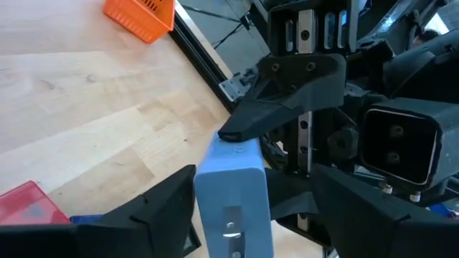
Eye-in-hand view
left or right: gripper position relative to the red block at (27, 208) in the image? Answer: Right.
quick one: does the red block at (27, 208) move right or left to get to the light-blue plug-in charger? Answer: Right.
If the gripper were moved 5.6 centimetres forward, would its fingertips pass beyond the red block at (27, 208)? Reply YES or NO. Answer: YES.
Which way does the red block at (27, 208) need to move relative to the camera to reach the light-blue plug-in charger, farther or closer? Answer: Closer.
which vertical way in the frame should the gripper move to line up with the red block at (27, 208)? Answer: Down.
